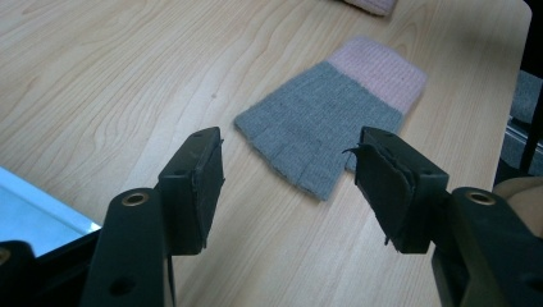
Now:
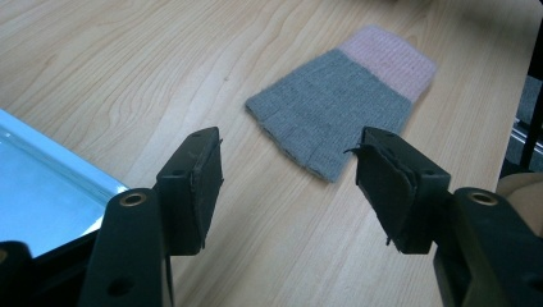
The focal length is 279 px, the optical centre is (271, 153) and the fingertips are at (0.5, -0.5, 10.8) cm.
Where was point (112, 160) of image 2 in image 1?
[98, 185]
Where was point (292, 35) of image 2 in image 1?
[280, 47]
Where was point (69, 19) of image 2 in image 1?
[52, 39]
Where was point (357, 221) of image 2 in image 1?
[351, 239]
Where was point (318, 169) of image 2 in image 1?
[309, 187]
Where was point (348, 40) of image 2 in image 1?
[337, 51]
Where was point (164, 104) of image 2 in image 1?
[151, 124]
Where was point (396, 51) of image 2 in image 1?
[385, 62]
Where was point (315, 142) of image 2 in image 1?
[305, 159]
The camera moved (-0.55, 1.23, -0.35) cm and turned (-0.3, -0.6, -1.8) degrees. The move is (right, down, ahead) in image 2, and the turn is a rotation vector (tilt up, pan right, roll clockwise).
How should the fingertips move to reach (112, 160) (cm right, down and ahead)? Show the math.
In image 1: (98, 185)
Lens distortion: small
With the camera's turn undone = (98, 185) rotated by (0.3, 0.6, 1.8) degrees = (101, 178)
Disparity in y = 178 − 160 = 18 px
Pixels from centre = 178 − 153 = 25 px
Depth = (focal length × move down − pixels from centre × move ahead) / disparity = (279 × 1.23 − 25 × (-0.35)) / 18 = (343.17 − (-8.75)) / 18 = 351.92 / 18 = 19.6 cm
Right of the camera = (x − centre x) × depth / focal length = (112 − 271) × 19.6 / 279 = -11.2 cm
Down from the camera = (y − centre y) × depth / focal length = (160 − 153) × 19.6 / 279 = 0.5 cm
Offset = (right, down, depth) − fingertips = (-11.2, 0.5, 19.6) − (0.5, -0.5, 10.8) = (-11.7, 1.0, 8.8) cm
Would the fingertips close on that exact spot? no
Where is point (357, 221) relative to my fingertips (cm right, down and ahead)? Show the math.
In image 1: (351, 239)
Lens distortion: small
With the camera's turn undone = (351, 239) rotated by (0.3, 0.6, 1.8) degrees = (351, 240)
Disparity in y = 240 − 221 = 19 px
Pixels from centre = 240 − 153 = 87 px
Depth = (focal length × move down − pixels from centre × move ahead) / disparity = (279 × 1.23 − 87 × (-0.35)) / 19 = (343.17 − (-30.45)) / 19 = 373.62 / 19 = 19.7 cm
Right of the camera = (x − centre x) × depth / focal length = (357 − 271) × 19.7 / 279 = 6.1 cm
Down from the camera = (y − centre y) × depth / focal length = (221 − 153) × 19.7 / 279 = 4.8 cm
Offset = (right, down, depth) − fingertips = (6.1, 4.8, 19.7) − (0.5, -0.5, 10.8) = (5.6, 5.3, 8.9) cm
Would the fingertips close on that exact spot? no
